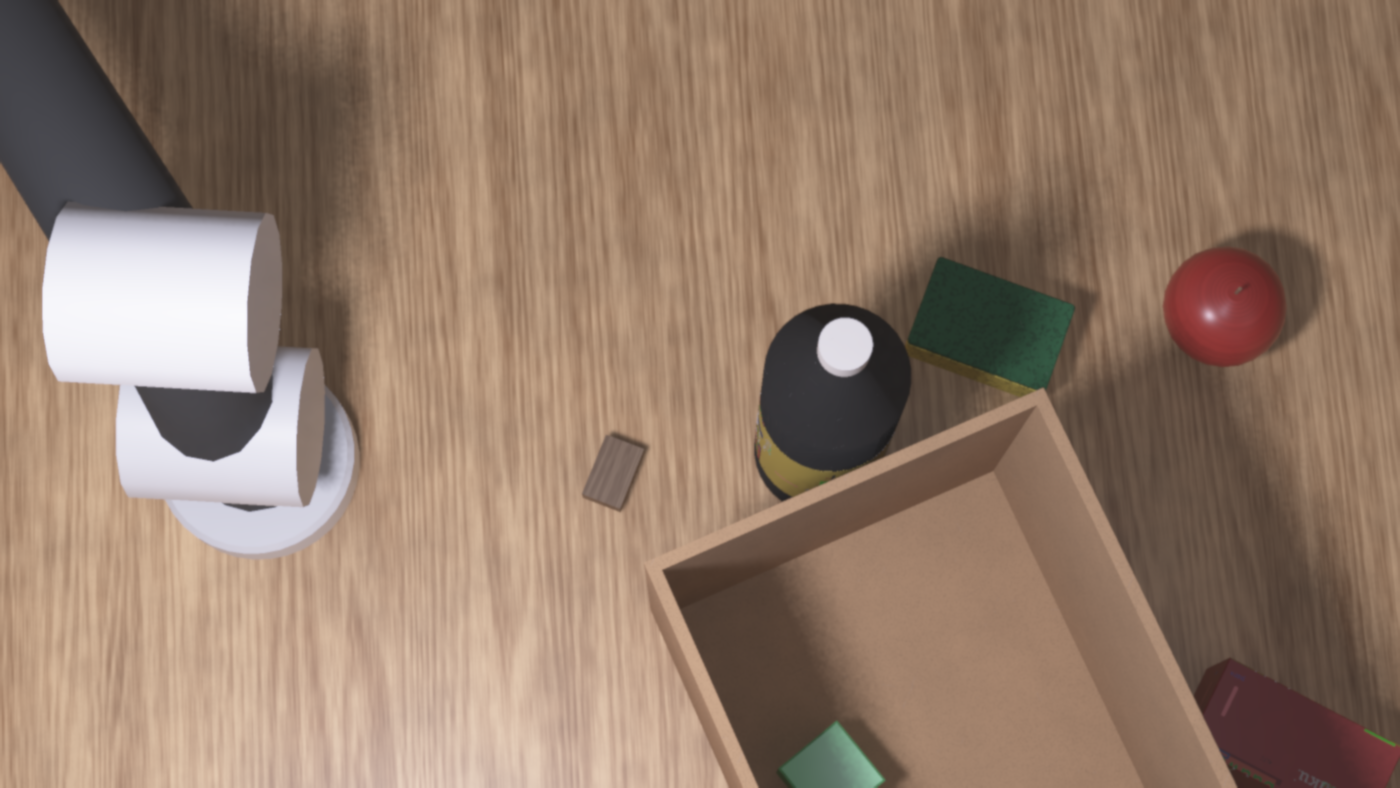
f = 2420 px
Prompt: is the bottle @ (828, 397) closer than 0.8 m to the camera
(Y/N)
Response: N

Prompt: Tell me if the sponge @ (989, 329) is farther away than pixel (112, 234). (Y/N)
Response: Y

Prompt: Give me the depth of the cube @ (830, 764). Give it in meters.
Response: The z-distance from the camera to the cube @ (830, 764) is 1.56 m.

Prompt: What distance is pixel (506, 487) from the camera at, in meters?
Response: Pixel (506, 487) lies at roughly 1.65 m from the camera.

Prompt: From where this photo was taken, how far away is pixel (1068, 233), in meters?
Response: The camera sees pixel (1068, 233) at a depth of 1.69 m.

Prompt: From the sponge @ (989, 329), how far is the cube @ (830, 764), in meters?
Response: Measured in 3D, the distance from the sponge @ (989, 329) to the cube @ (830, 764) is 0.31 m.

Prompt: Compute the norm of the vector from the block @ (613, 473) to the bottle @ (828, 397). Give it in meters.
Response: The real-world distance between the block @ (613, 473) and the bottle @ (828, 397) is approximately 0.29 m.

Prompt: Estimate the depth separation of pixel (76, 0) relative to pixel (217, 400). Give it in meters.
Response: The depth offset of pixel (76, 0) relative to pixel (217, 400) is 0.33 m.

